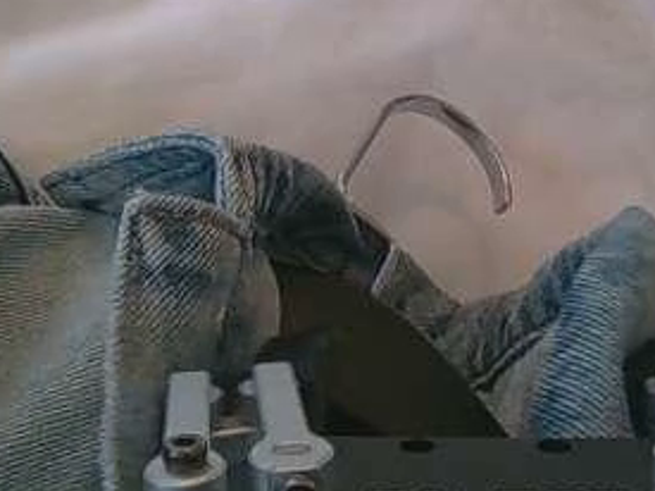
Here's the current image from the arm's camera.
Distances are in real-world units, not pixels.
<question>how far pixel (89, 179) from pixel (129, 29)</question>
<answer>The distance of pixel (89, 179) from pixel (129, 29) is about 3.5 inches.</answer>
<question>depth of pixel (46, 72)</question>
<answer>The scene depth at pixel (46, 72) is 11.6 inches.</answer>
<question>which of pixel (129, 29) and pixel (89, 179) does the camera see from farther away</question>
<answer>Of pixel (129, 29) and pixel (89, 179), the one with the larger depth is pixel (129, 29).</answer>
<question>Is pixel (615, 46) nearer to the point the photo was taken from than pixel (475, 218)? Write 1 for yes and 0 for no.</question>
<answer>0</answer>
